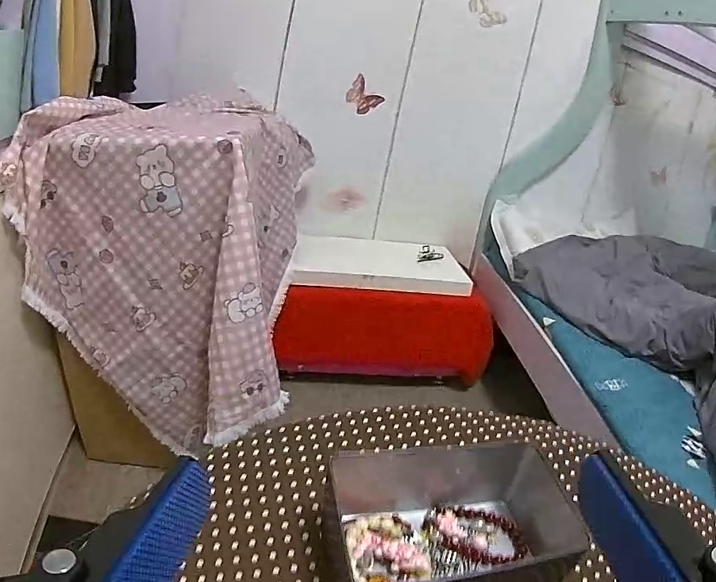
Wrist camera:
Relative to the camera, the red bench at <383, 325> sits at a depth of 57 inches.
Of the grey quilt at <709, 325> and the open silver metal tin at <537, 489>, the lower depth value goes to the open silver metal tin.
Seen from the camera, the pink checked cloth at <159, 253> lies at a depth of 34 inches.
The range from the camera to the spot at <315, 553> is 11 inches.
